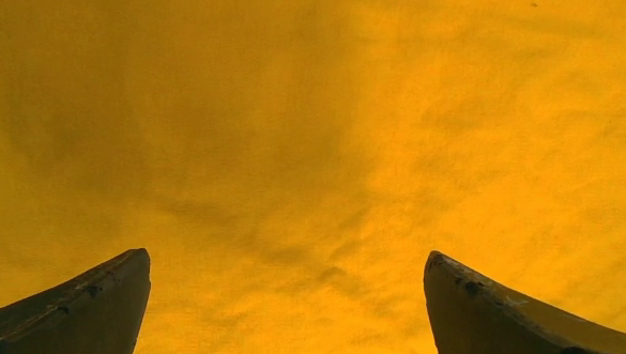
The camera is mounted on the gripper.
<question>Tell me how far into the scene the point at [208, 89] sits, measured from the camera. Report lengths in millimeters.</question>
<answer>About 159mm from the camera.</answer>
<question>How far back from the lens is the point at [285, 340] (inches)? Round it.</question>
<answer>Around 8in.</answer>
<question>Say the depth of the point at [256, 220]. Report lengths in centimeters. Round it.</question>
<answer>Roughly 18cm from the viewpoint.</answer>
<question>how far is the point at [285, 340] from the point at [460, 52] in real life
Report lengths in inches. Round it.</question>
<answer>Looks like 5in.</answer>
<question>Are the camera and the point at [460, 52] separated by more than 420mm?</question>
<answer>no</answer>
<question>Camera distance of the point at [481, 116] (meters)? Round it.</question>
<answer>The camera is 0.19m from the point at [481, 116].</answer>
